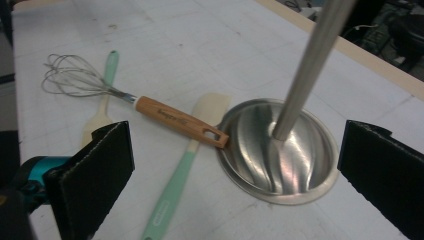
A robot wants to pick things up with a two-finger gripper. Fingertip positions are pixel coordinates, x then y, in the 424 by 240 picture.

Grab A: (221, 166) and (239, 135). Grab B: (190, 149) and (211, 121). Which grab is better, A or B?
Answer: B

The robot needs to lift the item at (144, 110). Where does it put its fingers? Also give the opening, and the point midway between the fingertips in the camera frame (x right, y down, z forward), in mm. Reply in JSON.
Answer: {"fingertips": [[170, 138], [188, 113]], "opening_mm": 43, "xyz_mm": [-40, 7, 266]}

